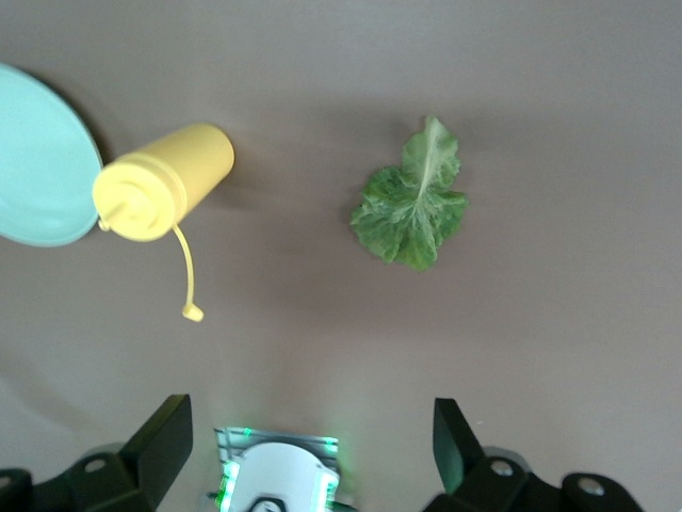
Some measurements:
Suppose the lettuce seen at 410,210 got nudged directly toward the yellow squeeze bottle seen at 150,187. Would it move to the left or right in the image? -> left
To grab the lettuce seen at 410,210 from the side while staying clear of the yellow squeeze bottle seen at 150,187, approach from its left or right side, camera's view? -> right
